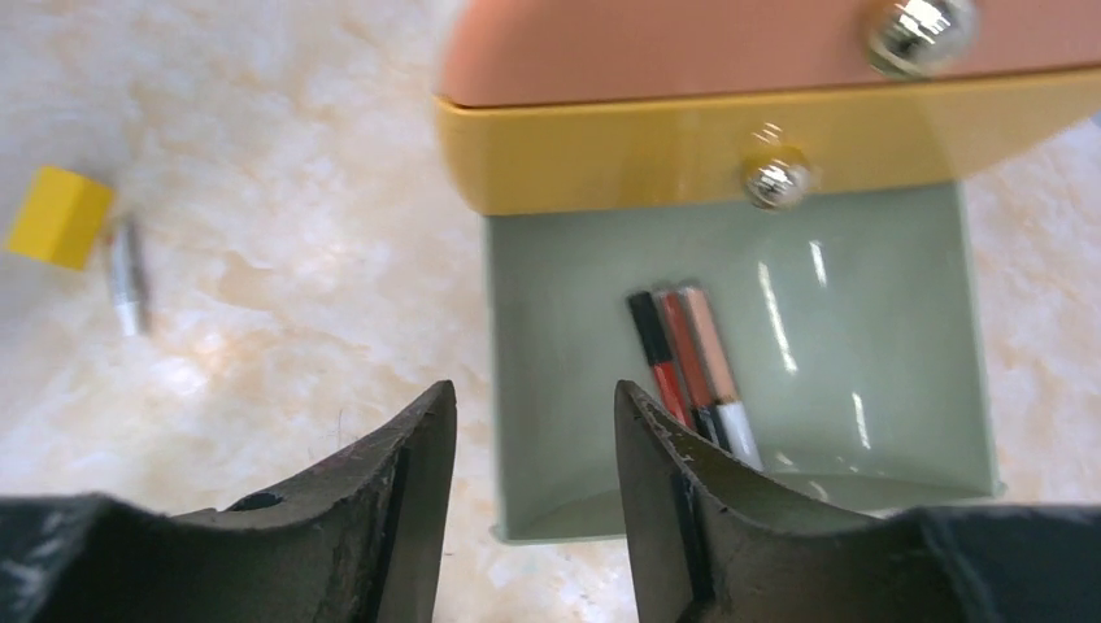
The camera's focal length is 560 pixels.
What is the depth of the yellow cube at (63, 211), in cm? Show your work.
Real size ≈ 4.9 cm
Edge pixels: (42, 261), (79, 175)
Size in the image = √((79 − 42)² + (261 − 175)²) = 94 px
Depth = focal length × real size / size in the image = 560 × 4.9 / 94 = 29.2 cm
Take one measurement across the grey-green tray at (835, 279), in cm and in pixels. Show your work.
Real size ≈ 21.2 cm
Edge pixels: (493, 381), (977, 346)
Size in the image = √((977 − 493)² + (381 − 346)²) = 485 px
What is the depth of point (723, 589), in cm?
6.2
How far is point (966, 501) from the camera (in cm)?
23.8
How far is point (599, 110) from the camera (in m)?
0.16
